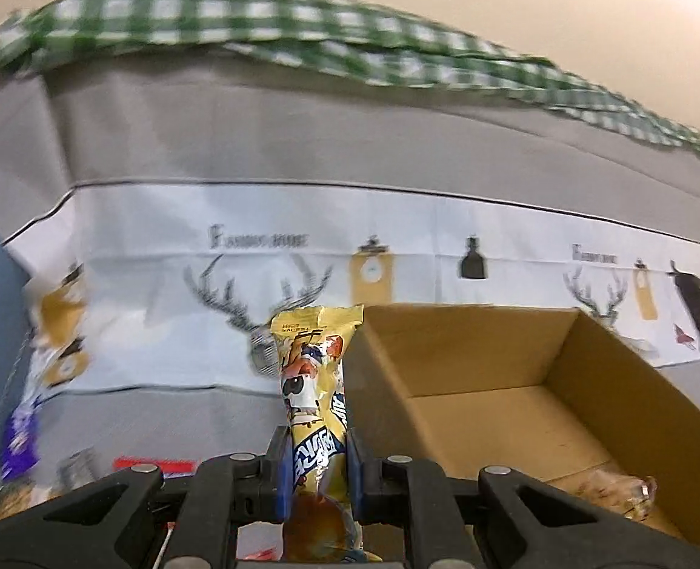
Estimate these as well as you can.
Could you tell me how far apart the surface at 270,351 and the surface at 502,235 really are? Reply in plain English.
Roughly 0.412 m in a straight line.
Along the viewing direction, how far away is the surface at 50,85? Reply in plain English.
That's 0.410 m.
What's the distance to the surface at 502,235 from the camera position? Reply in plain English.
0.689 m from the camera.
Give the depth of the surface at 330,296 relative to the camera. Reply in plain English.
Roughly 0.598 m.
Please report the distance between the lens and the surface at 380,290. Reply in plain English.
Somewhere near 0.615 m.
Tell me how far into the scene the surface at 270,351 sits, measured from the camera. Reply in plain English.
It's 0.508 m away.
The surface at 337,489 or the surface at 5,127, farther from camera? Reply in plain English.
I'd go with the surface at 5,127.
The surface at 50,85 is how far from the surface at 330,296? Reply in plain English.
Around 0.456 m, point to point.
